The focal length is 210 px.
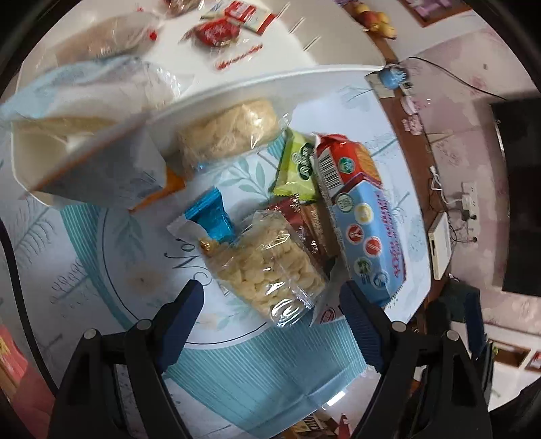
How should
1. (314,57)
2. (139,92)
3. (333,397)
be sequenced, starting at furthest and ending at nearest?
(333,397)
(314,57)
(139,92)

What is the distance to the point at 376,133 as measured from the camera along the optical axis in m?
0.245

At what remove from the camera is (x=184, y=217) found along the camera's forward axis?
15.3cm

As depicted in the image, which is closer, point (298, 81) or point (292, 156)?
point (298, 81)

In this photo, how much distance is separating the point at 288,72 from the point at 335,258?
16.8cm

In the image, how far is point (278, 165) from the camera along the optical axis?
192 millimetres

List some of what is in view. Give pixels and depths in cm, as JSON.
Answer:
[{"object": "white bin", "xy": [237, 88], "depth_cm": 9.1}, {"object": "green packet", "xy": [298, 165], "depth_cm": 18.3}, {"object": "small blue wrapper", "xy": [211, 216], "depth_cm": 15.7}, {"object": "round-cracker bag", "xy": [230, 132], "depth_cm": 12.1}]

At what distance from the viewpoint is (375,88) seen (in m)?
0.662

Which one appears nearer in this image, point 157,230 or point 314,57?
point 157,230

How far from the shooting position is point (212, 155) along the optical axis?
0.412 ft

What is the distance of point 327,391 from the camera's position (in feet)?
0.784

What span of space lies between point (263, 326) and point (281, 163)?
0.525 ft

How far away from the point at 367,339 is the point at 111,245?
191mm

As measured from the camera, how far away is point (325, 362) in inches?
9.01

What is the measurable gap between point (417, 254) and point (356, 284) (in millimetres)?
287

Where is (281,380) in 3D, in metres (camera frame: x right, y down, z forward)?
(0.015, 0.185, 0.207)

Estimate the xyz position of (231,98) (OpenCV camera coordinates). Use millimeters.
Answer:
(-22, -76, 103)

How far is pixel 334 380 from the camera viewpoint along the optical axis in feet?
0.790
